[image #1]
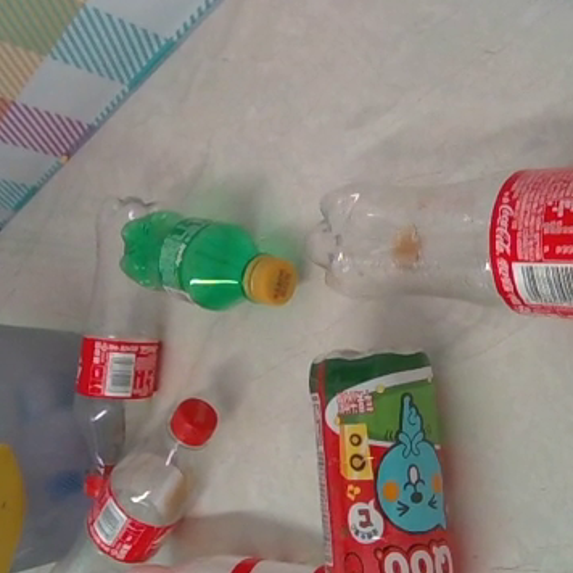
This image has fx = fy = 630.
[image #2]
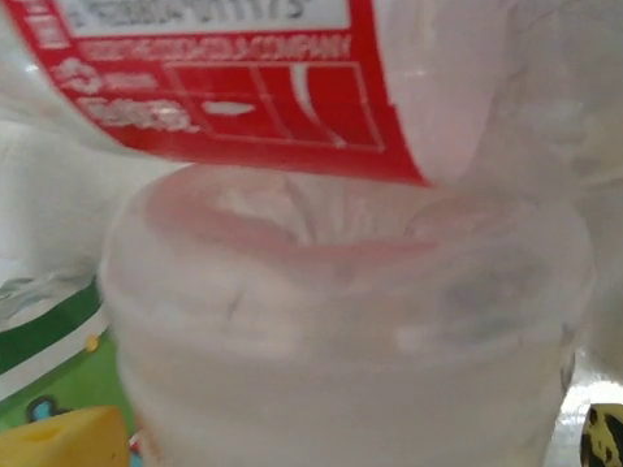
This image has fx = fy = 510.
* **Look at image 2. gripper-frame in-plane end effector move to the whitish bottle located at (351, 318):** 0.000 m to the left, 0.009 m up
